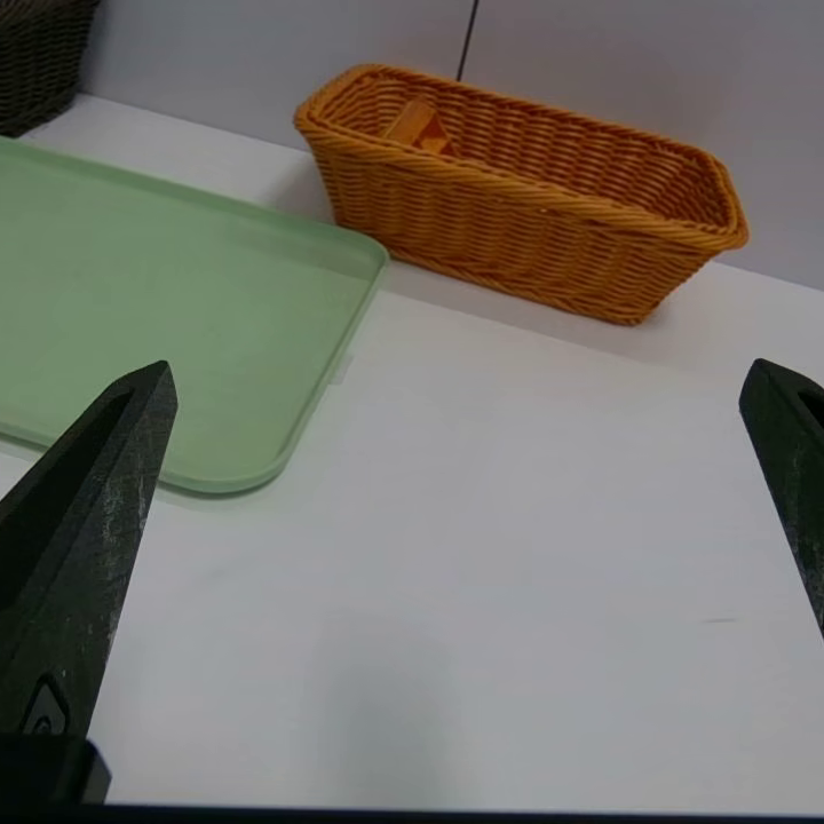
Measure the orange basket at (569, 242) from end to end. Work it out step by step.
Actual size ≈ 25.9 cm
Edges: (302, 136), (718, 253)
Apparent size = √((718 - 302)² + (253 - 136)²) = 432 px
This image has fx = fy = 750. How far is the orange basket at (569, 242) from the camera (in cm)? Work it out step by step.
Depth = focal length × actual size / apparent size = 750 × 25.9 / 432 = 45.0 cm
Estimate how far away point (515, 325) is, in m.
0.477
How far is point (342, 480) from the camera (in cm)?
33.9
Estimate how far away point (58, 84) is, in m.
0.590
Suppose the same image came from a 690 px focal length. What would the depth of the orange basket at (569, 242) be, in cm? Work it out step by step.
Depth = focal length × actual size / apparent size = 690 × 25.9 / 432 = 41.4 cm
